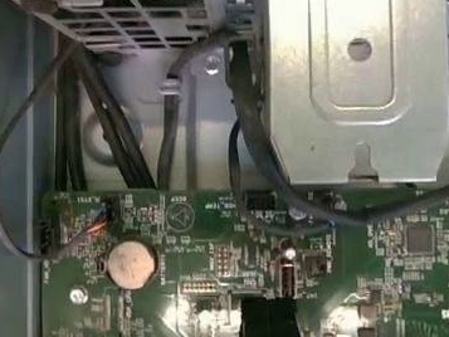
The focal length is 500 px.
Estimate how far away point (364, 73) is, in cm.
13.3
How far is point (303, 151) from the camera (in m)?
0.133
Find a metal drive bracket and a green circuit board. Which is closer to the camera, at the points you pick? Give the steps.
Metal drive bracket: pixel (356, 59), depth ~ 13.4 cm
Green circuit board: pixel (429, 286), depth ~ 21.1 cm
Comparison: 13.4 < 21.1
Answer: metal drive bracket
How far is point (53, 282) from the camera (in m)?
0.213
